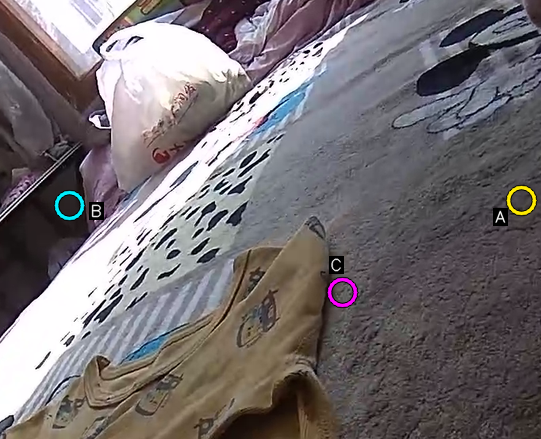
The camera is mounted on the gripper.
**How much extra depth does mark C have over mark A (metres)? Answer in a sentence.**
The camera's distance to mark C is greater than its distance to mark A by 0.043 m.

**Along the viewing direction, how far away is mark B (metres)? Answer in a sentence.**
Mark B appears at a camera distance of 2.306 m.

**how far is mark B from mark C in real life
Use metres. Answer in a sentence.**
The straight-line distance between mark C and mark B is 2.203 m.

